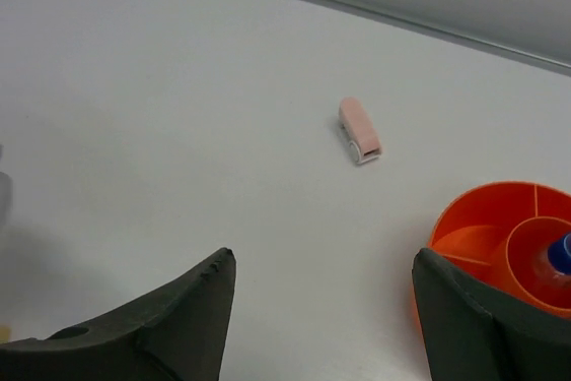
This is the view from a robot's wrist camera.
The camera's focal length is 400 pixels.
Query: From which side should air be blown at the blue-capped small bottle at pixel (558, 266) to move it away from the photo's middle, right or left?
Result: Left.
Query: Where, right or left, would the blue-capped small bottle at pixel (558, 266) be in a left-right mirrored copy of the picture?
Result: Left.
